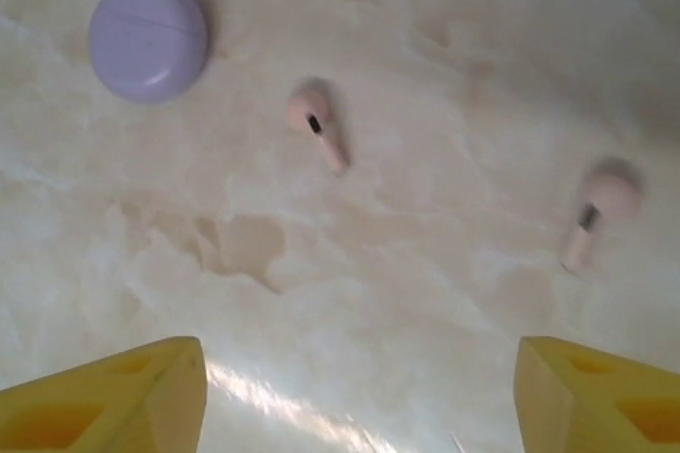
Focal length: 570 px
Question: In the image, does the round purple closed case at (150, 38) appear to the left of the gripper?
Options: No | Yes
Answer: Yes

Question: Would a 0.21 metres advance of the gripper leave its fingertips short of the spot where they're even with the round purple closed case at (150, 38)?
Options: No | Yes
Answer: No

